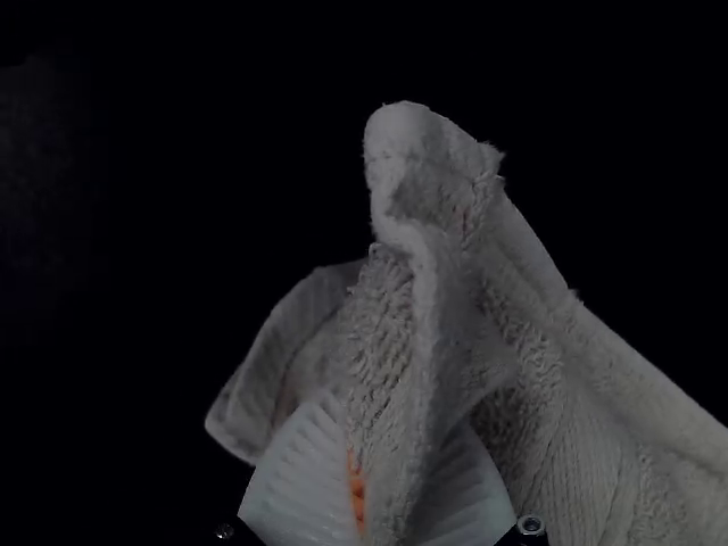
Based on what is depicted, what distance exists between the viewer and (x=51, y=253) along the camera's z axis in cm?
23.9

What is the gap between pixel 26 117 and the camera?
275 mm

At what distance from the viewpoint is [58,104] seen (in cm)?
27.9

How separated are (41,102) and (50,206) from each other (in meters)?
0.075

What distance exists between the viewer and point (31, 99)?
0.920ft

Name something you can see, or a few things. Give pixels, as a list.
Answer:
- towel (568, 398)

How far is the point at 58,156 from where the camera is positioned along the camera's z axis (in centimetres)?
26.4

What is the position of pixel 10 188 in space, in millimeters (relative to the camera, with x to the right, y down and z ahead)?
(-176, -47, 254)

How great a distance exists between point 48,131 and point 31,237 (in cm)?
6.4

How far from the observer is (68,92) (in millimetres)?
283

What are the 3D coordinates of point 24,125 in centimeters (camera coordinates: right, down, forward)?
(-18.4, -8.4, 27.3)

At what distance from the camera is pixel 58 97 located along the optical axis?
0.281 meters

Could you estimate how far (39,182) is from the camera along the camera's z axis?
0.840 ft
